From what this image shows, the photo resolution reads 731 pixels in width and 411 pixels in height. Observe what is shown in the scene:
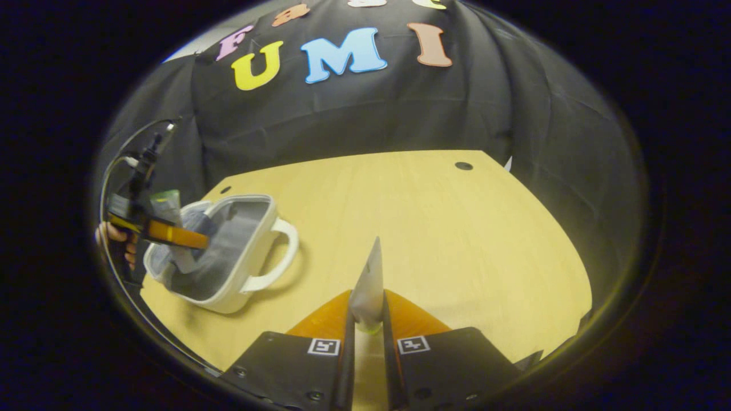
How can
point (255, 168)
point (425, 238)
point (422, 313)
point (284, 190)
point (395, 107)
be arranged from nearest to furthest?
point (422, 313) < point (425, 238) < point (284, 190) < point (395, 107) < point (255, 168)

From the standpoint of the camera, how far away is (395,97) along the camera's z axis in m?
0.562

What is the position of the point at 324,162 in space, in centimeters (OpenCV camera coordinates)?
(-14.5, -18.5, 59.2)

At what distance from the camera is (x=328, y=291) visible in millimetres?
221

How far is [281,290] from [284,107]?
770mm

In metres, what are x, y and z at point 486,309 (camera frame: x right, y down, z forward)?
(0.152, 0.143, 0.162)

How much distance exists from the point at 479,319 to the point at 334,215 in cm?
31.9

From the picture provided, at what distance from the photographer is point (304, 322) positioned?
0.082 metres

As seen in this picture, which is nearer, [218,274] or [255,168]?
[218,274]

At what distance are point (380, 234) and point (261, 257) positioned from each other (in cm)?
19.7

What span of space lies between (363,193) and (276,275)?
26.9 centimetres

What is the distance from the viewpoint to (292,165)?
621 mm

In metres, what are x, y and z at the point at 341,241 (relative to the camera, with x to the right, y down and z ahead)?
(-0.043, 0.059, 0.297)

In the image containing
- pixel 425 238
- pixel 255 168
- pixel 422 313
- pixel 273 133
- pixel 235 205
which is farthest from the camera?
pixel 255 168

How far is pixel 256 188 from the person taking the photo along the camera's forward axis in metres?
0.505

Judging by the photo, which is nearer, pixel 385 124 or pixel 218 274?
pixel 218 274

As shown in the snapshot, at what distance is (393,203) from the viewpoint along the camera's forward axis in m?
0.364

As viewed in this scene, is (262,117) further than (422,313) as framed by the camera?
Yes

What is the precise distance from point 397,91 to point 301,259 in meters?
0.694

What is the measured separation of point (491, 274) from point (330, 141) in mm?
732

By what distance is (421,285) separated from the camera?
21.3 centimetres

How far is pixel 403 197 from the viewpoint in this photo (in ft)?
1.230

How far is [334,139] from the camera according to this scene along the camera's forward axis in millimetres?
691
